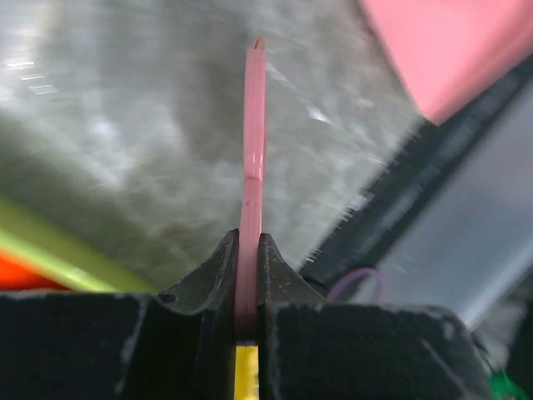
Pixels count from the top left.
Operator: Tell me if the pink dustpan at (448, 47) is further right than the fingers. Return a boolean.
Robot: True
